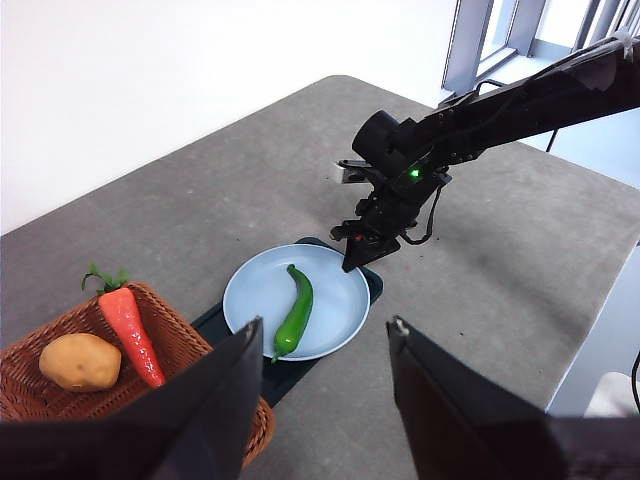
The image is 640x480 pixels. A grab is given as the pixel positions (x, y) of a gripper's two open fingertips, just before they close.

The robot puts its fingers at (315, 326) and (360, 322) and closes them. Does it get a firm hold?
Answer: No

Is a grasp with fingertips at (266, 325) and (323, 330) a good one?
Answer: Yes

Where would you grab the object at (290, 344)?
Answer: [[284, 312], [319, 315]]

